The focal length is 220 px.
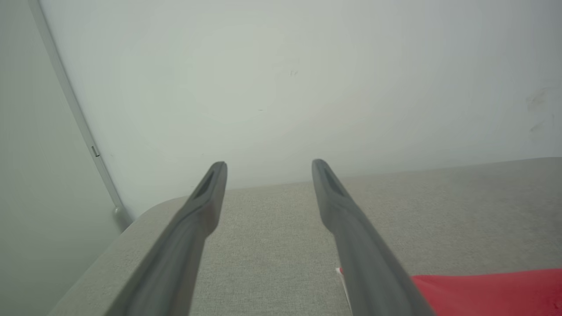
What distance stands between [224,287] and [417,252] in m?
0.258

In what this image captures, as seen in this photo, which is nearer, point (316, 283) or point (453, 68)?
point (316, 283)

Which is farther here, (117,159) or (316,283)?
(117,159)

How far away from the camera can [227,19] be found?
56.2 cm

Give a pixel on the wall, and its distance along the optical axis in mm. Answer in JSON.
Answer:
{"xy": [281, 87], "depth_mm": 618}

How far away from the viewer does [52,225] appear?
53.2cm

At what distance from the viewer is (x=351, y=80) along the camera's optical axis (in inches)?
23.88

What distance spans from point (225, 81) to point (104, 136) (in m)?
0.448

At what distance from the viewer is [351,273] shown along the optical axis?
6.3 cm

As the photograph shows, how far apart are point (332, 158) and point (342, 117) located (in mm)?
131

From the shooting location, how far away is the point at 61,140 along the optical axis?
0.580m

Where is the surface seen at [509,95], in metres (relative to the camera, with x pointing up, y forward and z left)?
(0.163, 0.608, -0.682)

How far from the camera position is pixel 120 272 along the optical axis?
1.072ft

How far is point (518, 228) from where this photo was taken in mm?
290

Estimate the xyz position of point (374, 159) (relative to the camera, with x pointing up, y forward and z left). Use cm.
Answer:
(-2.9, 68.2, -29.7)

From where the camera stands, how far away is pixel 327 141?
2.190 feet

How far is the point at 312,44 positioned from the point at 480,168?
0.499 meters

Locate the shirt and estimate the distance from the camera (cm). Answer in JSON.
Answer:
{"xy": [483, 292], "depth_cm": 21.6}

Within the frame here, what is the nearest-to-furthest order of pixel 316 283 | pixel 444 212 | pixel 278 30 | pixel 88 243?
pixel 316 283 → pixel 444 212 → pixel 278 30 → pixel 88 243
